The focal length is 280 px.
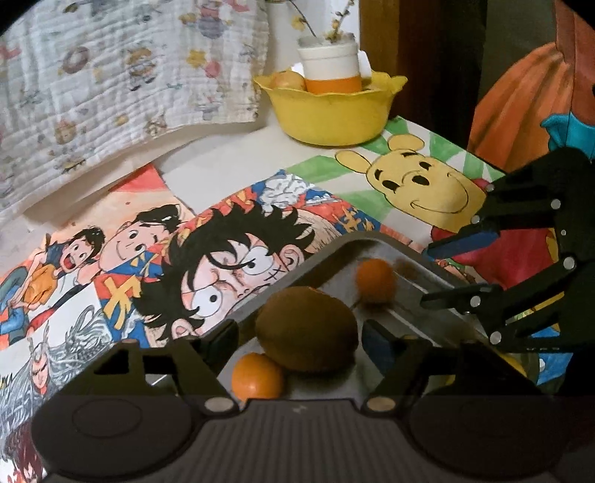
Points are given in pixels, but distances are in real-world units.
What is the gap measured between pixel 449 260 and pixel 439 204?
0.10 m

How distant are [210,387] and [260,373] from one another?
8.7 centimetres

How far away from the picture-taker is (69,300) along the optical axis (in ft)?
0.72

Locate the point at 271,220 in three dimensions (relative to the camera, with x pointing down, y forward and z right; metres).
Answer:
(-0.038, 0.283, -0.030)

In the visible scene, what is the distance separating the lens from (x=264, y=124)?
0.44 metres

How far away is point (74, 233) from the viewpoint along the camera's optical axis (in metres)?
0.29

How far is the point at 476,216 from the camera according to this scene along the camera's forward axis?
6.34 inches

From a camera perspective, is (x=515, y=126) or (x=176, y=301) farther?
(x=515, y=126)

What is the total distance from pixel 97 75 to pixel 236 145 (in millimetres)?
250

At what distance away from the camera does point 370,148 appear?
38.0 centimetres

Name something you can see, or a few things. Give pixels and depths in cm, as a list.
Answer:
- yellow bowl (327, 115): 31.6 cm
- pale fruit (288, 80): 33.5 cm
- metal tray (417, 260): 21.5 cm
- brown kiwi (307, 329): 14.3 cm
- printed quilted cloth (112, 74): 21.9 cm
- small orange (257, 377): 15.0 cm

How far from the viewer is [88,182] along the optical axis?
28.0 cm

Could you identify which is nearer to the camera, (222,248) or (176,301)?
(176,301)

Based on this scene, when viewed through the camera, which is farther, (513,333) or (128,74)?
(128,74)

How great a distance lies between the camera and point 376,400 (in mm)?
62

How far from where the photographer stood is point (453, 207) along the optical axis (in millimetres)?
286

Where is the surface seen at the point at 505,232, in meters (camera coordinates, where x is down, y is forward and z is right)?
(-0.030, 0.255, 0.241)

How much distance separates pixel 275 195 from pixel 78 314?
259 millimetres
